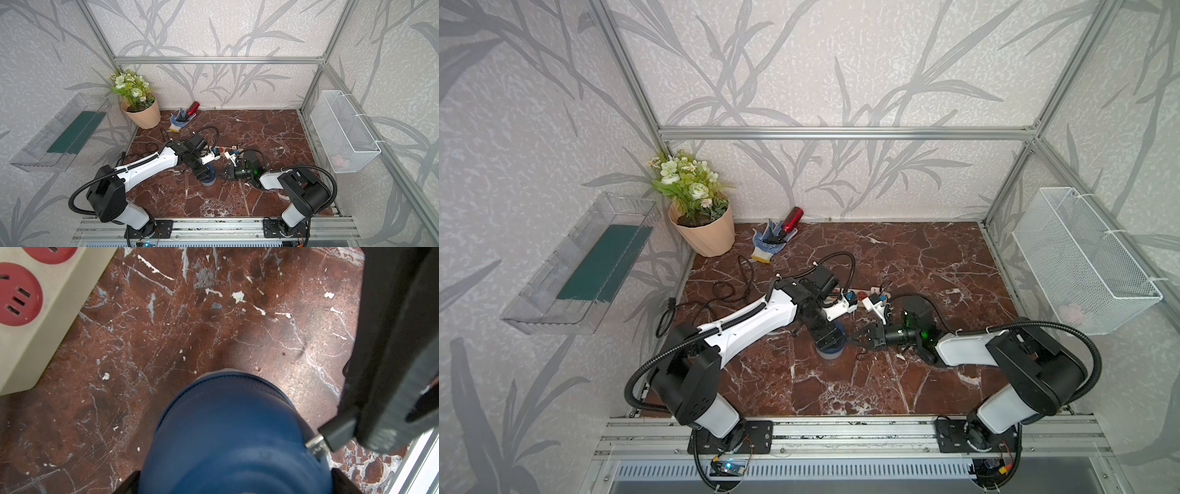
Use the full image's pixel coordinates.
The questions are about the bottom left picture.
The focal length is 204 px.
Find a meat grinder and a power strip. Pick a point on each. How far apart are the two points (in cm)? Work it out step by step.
Meat grinder: pixel (227, 452), depth ≈ 7.0 cm
Power strip: pixel (91, 256), depth ≈ 14.0 cm
Offset in the image plane ≈ 13.7 cm
Depth offset = 14.0 - 7.0 = 7.0 cm
Distance = √(offset in the image plane² + depth offset²) = √(13.7² + 7.0²) = 15.4 cm
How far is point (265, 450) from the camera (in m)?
0.07
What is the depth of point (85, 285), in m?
0.15
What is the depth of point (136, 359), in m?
0.17
